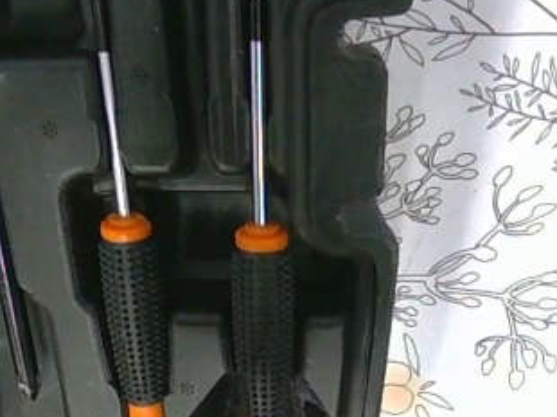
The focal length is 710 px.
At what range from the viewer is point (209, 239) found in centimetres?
16.8

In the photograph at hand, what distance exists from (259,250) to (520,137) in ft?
0.216

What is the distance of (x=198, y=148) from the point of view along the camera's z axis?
0.492 feet

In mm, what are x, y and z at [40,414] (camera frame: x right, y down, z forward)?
(-62, 54, 177)

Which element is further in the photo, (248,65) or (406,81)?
(406,81)

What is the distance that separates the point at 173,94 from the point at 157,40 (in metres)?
0.010

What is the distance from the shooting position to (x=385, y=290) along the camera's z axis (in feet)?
0.464

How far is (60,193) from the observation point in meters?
0.148

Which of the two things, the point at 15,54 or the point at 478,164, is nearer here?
the point at 15,54

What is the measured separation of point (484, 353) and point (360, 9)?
0.323 ft

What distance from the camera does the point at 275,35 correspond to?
134 mm

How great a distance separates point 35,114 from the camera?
0.467 feet

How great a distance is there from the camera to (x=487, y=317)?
0.581ft

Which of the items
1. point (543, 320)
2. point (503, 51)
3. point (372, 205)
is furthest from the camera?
point (543, 320)

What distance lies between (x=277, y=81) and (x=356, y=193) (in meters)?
0.026

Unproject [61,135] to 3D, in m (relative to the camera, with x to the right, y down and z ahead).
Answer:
(-0.044, -0.014, 0.144)

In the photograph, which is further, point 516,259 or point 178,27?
point 516,259

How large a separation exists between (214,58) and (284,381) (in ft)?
0.221

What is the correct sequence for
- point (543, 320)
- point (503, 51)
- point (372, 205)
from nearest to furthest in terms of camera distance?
point (372, 205), point (503, 51), point (543, 320)

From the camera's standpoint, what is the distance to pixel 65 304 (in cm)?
15.7

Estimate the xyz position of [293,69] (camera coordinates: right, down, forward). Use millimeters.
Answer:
(3, -25, 132)

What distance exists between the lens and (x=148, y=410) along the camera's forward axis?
165 millimetres

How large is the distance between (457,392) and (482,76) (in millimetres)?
83
